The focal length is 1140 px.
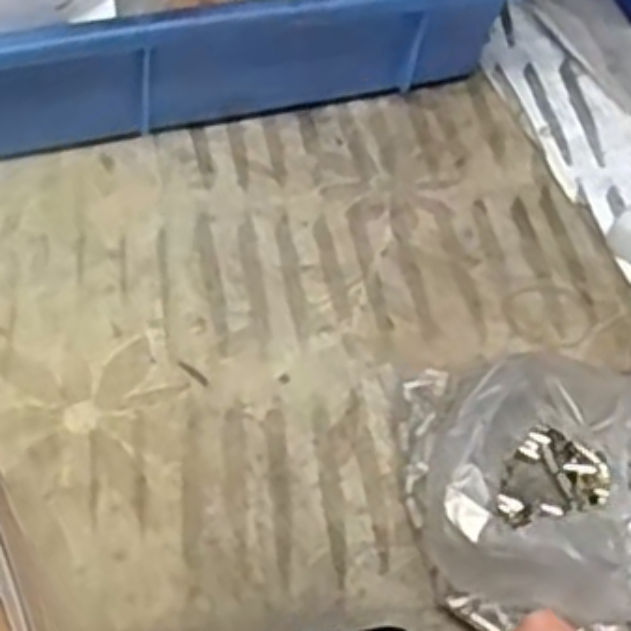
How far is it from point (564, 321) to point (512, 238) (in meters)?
0.055

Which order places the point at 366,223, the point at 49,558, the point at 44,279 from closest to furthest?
the point at 49,558, the point at 44,279, the point at 366,223

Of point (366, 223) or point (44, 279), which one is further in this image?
point (366, 223)

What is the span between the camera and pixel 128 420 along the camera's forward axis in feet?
1.552

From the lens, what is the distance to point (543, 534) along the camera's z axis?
40.8 centimetres

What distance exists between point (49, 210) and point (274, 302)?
0.121 m

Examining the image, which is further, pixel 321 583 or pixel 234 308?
pixel 234 308

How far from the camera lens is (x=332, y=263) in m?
0.551

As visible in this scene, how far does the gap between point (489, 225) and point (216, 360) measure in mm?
164

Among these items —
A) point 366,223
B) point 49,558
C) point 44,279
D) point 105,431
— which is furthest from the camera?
point 366,223

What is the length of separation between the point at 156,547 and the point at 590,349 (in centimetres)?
22.1

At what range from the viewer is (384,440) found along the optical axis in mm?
483

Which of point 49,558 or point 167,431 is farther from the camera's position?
point 167,431

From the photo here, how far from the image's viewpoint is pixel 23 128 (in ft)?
1.815

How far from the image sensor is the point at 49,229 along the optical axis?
0.539 m

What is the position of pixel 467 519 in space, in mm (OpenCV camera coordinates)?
(52, 71, 403)

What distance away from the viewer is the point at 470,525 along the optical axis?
402mm

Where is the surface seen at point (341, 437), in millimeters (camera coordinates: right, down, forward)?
(11, 51, 482)

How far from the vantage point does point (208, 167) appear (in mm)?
583

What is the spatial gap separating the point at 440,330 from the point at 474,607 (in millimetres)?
145

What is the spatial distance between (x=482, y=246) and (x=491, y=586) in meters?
0.204

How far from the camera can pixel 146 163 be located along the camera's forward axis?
576 mm

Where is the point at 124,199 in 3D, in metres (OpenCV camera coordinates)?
(-0.094, -0.058, 0.559)
